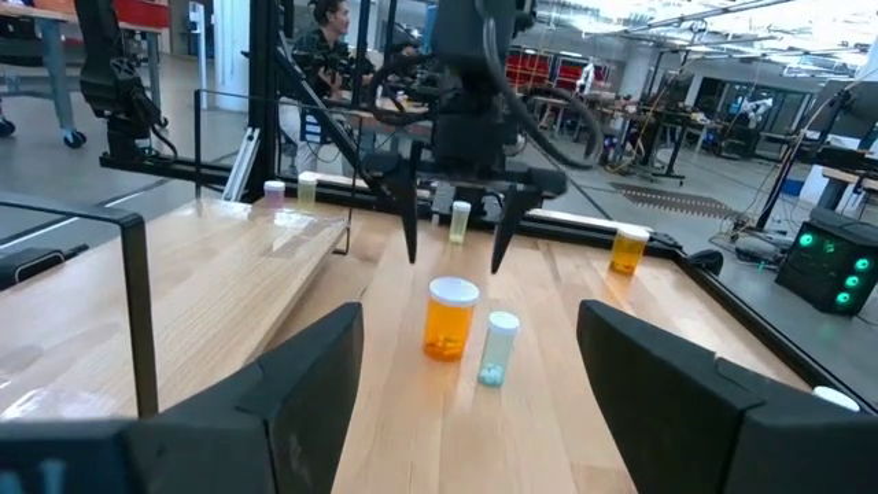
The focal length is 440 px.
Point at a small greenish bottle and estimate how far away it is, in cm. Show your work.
Pixel: (500, 349)
Endpoints: (490, 386), (505, 312)
Apparent size = sqrt((505 - 490)**2 + (386 - 312)**2) = 76 px
Physical size ~ 6.8 cm
Depth = focal length * physical size / apparent size = 440 * 6.8 / 76 = 39.4 cm
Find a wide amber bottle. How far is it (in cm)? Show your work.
Pixel: (450, 327)
Endpoints: (447, 360), (455, 277)
Apparent size = sqrt((455 - 447)**2 + (360 - 277)**2) = 83 px
Physical size ~ 7.7 cm
Depth = focal length * physical size / apparent size = 440 * 7.7 / 83 = 40.8 cm
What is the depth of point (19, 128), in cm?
372.2
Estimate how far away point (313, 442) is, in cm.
7.0
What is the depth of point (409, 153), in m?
0.396
